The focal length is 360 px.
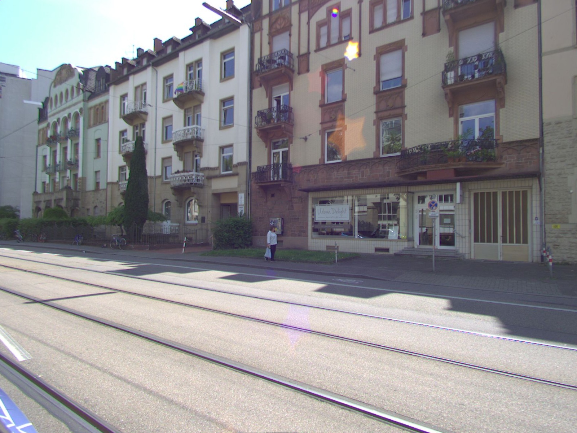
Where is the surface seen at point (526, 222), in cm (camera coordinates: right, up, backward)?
(1016, -24, -1562)

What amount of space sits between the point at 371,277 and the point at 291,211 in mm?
11067

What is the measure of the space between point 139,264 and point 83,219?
77.7 ft

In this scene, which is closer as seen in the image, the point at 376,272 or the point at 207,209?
the point at 376,272

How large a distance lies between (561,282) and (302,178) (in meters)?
14.1

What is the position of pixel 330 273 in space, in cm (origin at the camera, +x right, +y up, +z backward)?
(151, -199, -1297)

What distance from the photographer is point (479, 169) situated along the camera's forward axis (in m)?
16.4

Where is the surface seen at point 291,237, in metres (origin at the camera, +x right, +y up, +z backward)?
(0.20, -1.29, -22.52)

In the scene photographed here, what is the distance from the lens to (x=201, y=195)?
2725 centimetres

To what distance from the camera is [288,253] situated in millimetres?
18702

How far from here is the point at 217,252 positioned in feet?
70.8

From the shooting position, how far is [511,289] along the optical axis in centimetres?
1012

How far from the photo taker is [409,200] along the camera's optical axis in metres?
18.6

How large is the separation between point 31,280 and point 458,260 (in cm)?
1582

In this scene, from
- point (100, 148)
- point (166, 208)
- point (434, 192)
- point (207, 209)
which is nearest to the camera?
point (434, 192)

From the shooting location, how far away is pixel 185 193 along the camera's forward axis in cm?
2845

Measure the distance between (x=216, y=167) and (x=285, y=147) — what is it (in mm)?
5435

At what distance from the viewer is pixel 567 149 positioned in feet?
48.1

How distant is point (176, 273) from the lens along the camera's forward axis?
38.8ft

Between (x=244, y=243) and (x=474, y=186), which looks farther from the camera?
(x=244, y=243)

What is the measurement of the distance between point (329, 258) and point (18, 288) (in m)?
10.8

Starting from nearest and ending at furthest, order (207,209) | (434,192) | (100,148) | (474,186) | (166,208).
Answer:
(474,186) → (434,192) → (207,209) → (166,208) → (100,148)

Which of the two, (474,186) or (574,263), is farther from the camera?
(474,186)
